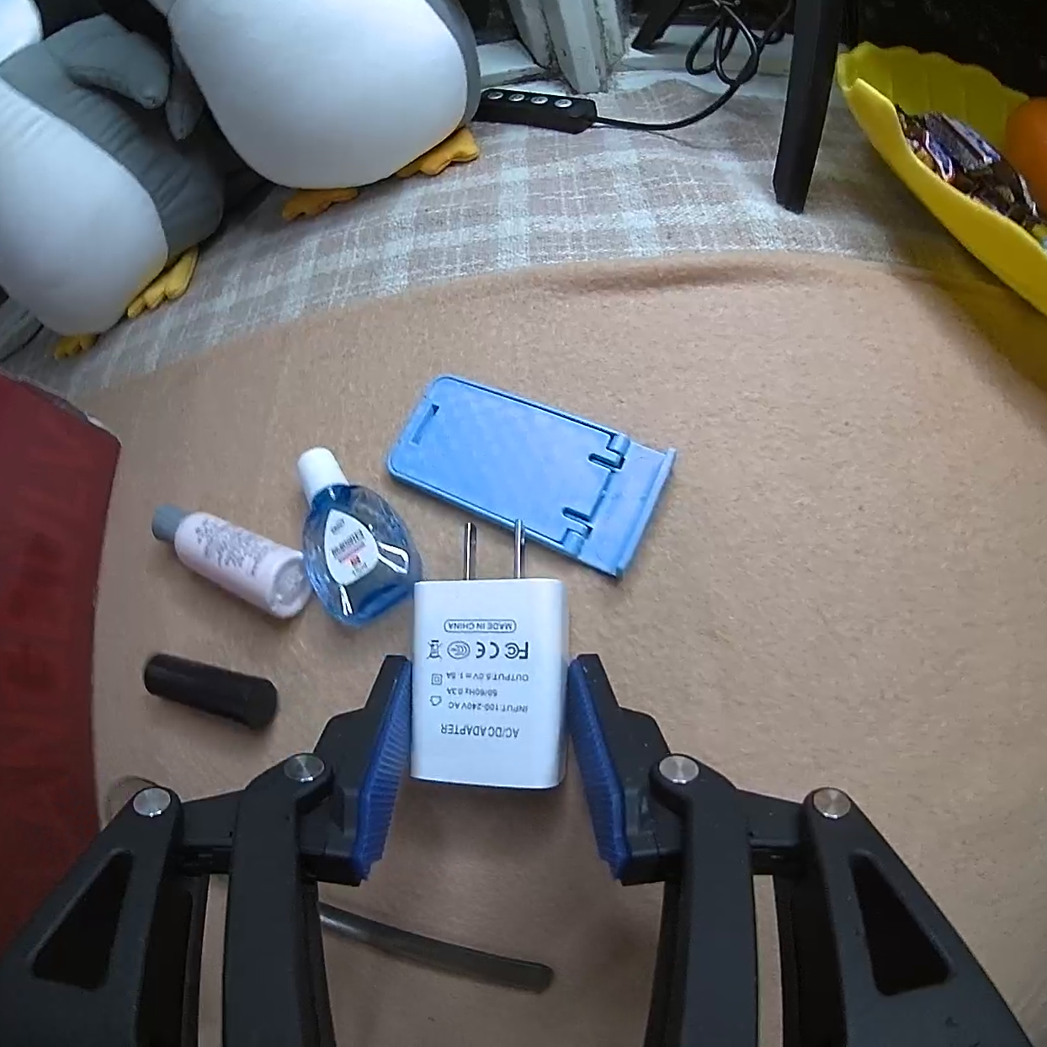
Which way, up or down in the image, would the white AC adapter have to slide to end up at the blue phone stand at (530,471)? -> Up
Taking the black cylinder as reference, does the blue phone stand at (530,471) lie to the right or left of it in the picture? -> Right
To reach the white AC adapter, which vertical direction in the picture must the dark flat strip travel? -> Up
